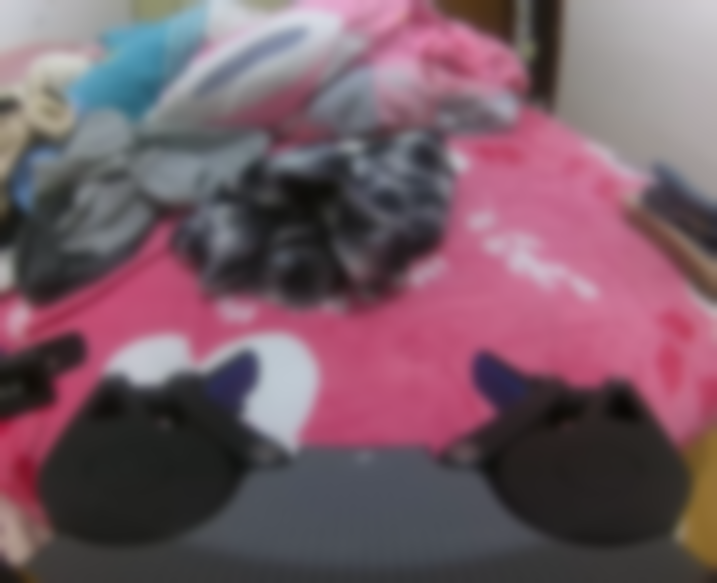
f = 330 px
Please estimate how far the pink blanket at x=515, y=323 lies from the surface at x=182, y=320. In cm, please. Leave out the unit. 27.7
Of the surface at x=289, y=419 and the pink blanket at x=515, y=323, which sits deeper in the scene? pink blanket at x=515, y=323
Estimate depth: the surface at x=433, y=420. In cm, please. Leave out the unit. 18.7
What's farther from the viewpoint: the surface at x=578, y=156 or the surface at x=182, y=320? surface at x=578, y=156
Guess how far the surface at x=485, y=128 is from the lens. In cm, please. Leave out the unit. 62.0
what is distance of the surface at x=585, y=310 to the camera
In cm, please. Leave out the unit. 24.7
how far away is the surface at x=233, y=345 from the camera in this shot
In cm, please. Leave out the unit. 23.9
